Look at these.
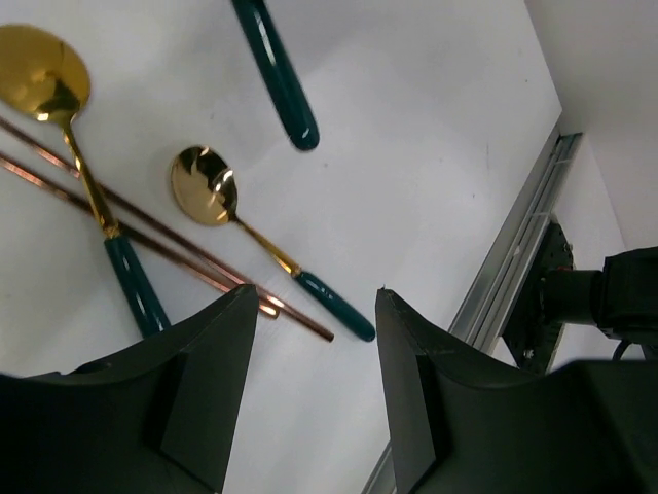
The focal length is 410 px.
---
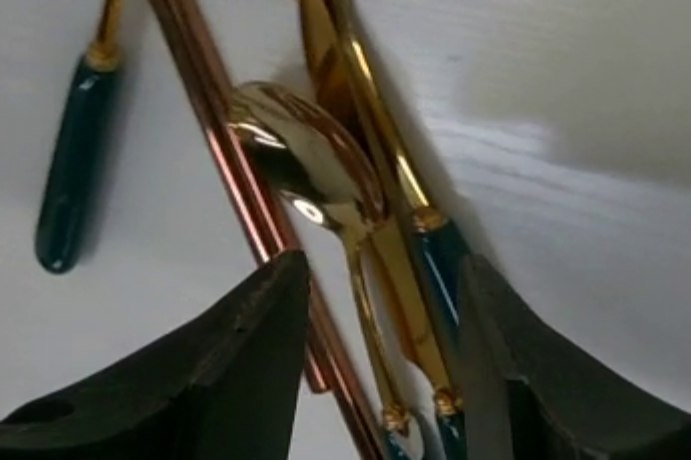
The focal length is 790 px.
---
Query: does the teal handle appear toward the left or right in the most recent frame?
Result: left
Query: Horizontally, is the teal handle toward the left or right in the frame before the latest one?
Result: left
